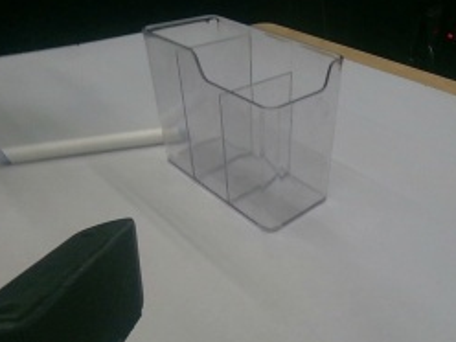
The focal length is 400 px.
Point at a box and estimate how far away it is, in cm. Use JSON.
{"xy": [245, 107], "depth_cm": 21.6}
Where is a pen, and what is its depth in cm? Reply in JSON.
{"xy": [81, 146], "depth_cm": 32.6}
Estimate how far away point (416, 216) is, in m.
0.281
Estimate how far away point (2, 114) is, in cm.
38.0
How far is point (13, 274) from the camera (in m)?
0.224
